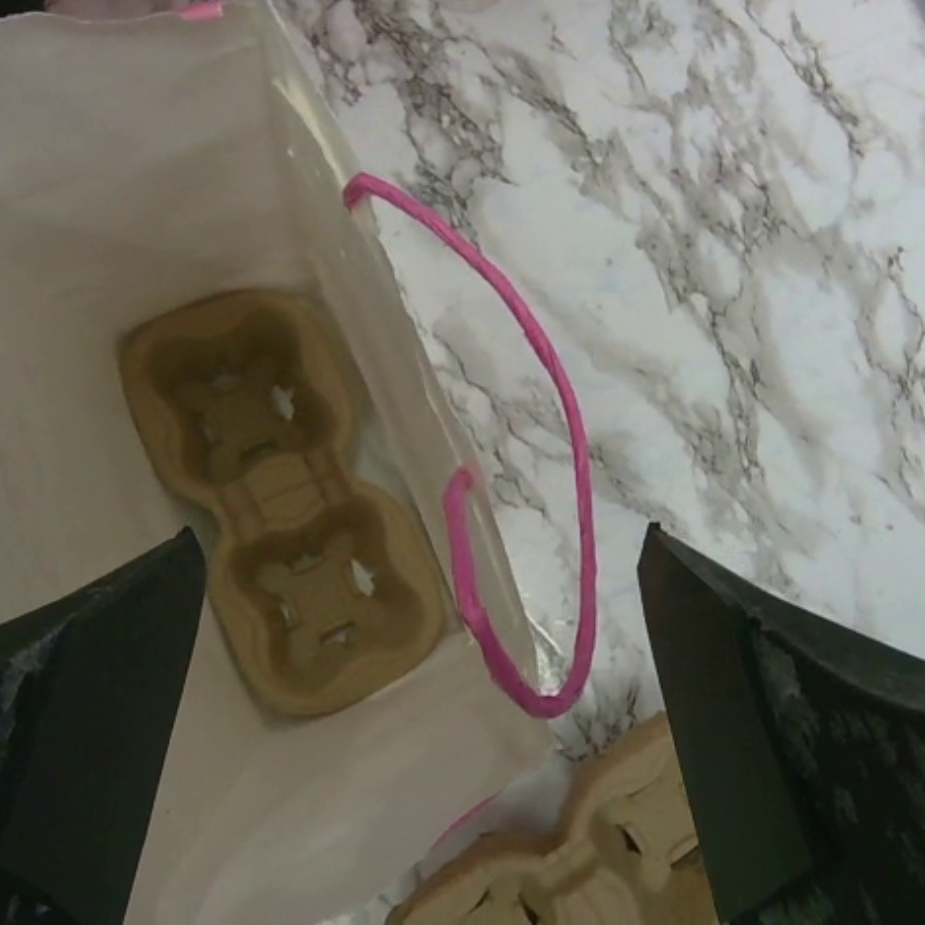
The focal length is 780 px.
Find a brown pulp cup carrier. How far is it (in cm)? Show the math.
Pixel: (324, 588)
Opposite edges: (201, 303), (371, 693)
Size in the image = √((371 - 201)² + (693 - 303)²) = 425 px
Physical size ≈ 22.1 cm
Depth = focal length × physical size / size in the image = 780 × 22.1 / 425 = 40.6 cm
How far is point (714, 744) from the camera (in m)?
0.11
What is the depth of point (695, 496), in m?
0.45
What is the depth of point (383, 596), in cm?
41.1
